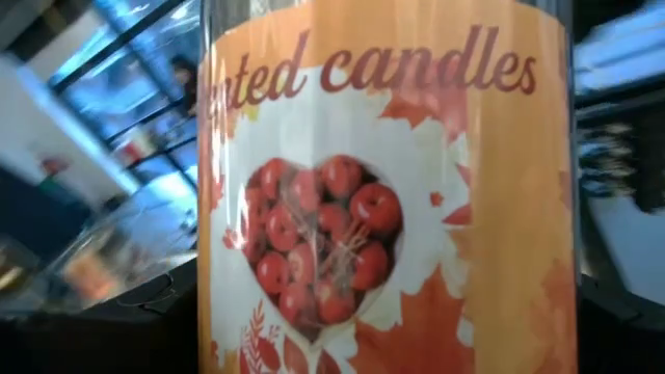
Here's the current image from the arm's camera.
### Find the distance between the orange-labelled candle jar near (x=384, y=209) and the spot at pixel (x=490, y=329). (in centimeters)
The Euclidean distance from the orange-labelled candle jar near (x=384, y=209) to the spot at pixel (x=490, y=329) measures 2.4 centimeters.

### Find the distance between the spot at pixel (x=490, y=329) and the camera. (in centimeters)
Relative to the camera, the spot at pixel (x=490, y=329) sits at a depth of 4.9 centimeters.

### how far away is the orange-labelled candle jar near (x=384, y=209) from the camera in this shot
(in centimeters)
Looking through the camera, the orange-labelled candle jar near (x=384, y=209) is about 4.9 centimeters away.

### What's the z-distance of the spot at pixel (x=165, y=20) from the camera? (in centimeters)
The distance between the lens and the spot at pixel (x=165, y=20) is 316.6 centimeters.

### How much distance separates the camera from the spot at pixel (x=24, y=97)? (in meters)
Relative to the camera, the spot at pixel (x=24, y=97) sits at a depth of 3.536 meters.

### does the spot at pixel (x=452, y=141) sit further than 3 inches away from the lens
No

